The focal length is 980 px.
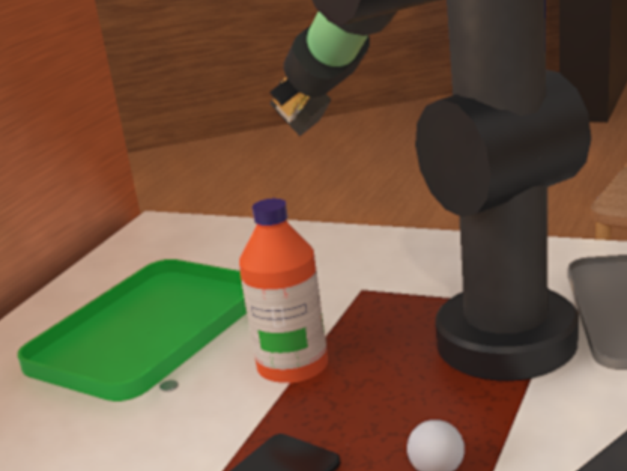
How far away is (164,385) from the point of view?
90.8 cm

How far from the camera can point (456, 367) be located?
2.862 ft

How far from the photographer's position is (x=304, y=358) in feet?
2.904

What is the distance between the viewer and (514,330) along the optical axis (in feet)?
2.815

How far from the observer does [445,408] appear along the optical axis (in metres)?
0.826
